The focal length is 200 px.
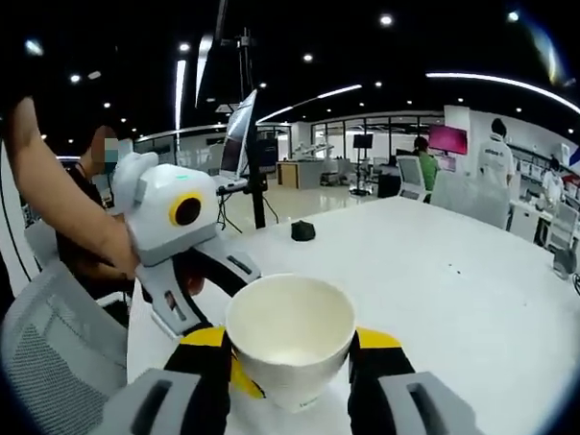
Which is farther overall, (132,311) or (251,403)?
(132,311)

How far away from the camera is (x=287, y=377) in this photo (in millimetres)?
71

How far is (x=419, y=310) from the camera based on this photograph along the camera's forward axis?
24.8 centimetres

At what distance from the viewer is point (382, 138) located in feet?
16.27

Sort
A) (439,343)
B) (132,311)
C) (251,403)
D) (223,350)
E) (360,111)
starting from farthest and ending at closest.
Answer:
(360,111)
(132,311)
(439,343)
(251,403)
(223,350)

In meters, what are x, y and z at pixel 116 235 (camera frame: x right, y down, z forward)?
(-0.165, 0.013, 0.140)

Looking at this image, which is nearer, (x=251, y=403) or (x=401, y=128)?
(x=251, y=403)

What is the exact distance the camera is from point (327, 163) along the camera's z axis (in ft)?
17.15

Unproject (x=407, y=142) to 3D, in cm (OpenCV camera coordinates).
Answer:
(319.2, -210.6, 459.5)

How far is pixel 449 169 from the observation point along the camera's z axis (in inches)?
83.66

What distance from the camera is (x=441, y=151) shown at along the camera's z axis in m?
2.14

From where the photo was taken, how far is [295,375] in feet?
0.23

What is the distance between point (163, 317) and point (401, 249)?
0.50 metres

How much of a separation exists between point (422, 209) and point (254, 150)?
75.3 cm

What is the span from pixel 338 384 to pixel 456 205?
992mm

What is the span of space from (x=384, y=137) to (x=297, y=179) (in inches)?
109.78

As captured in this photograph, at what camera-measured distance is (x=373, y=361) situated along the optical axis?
0.215 feet

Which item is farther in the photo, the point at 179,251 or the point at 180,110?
the point at 180,110

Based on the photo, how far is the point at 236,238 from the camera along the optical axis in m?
0.55

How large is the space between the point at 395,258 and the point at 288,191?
4.65 m

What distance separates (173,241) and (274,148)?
20.542 ft

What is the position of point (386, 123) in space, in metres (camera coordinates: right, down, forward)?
(2.700, -2.704, 4.812)

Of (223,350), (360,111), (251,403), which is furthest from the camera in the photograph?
(360,111)
